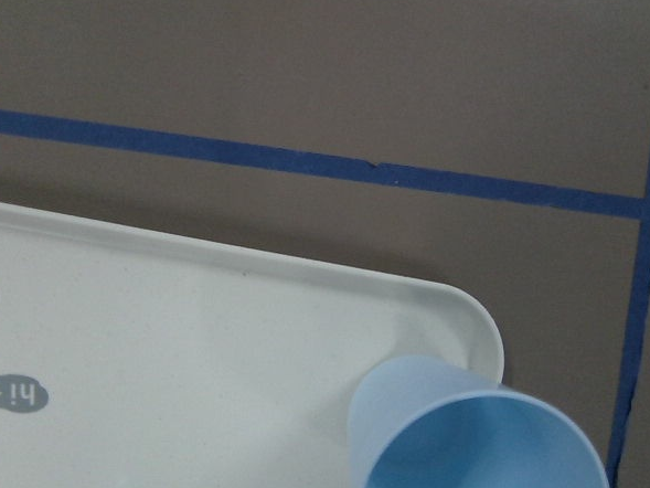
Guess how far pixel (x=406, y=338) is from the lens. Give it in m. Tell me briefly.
The camera is separated from pixel (x=406, y=338) by 0.225m.
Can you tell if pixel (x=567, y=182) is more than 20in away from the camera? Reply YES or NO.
NO.
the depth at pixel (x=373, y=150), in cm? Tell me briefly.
Pixel (x=373, y=150) is at a depth of 22.6cm.
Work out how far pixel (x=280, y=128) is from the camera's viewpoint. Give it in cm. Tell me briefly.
The range from the camera to pixel (x=280, y=128) is 22.2cm.
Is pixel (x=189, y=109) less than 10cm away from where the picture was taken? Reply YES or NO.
NO.
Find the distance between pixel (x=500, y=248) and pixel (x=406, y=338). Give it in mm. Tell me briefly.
Straight-line distance, pixel (x=500, y=248) to pixel (x=406, y=338): 59mm.
